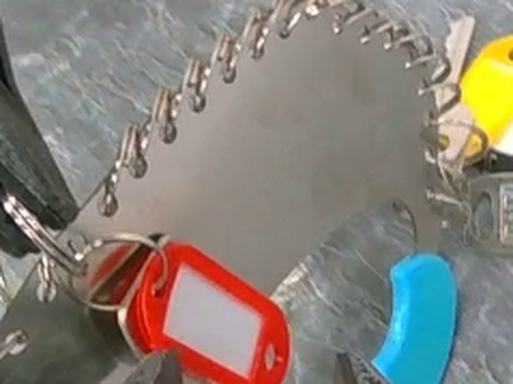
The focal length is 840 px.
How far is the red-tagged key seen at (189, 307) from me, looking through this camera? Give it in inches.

Roughly 6.0 inches.

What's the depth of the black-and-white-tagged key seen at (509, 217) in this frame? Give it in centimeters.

Roughly 24.3 centimeters.

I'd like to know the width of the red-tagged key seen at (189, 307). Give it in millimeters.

Roughly 20 millimeters.

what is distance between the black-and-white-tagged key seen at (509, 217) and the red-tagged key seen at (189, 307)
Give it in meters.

Roughly 0.124 meters.

